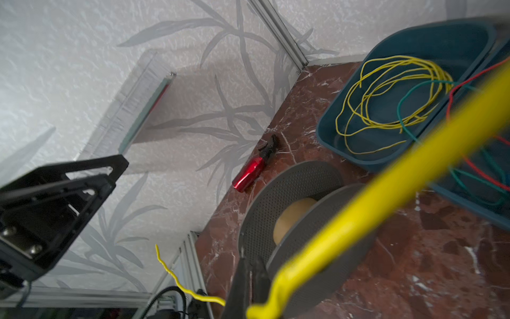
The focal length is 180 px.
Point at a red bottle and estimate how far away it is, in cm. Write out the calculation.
Position in the image: (252, 170)
Opposite edges: (235, 189), (277, 142)
Size in pixels = √((277 - 235)² + (189 - 142)²) = 63 px
True size ≈ 18.1 cm
Distance = focal length × true size / size in pixels = 180 × 18.1 / 63 = 51.7 cm
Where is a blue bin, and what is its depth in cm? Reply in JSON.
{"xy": [454, 43], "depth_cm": 28.5}
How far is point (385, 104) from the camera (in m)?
0.36
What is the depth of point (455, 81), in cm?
28.9
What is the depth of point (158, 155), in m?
0.56
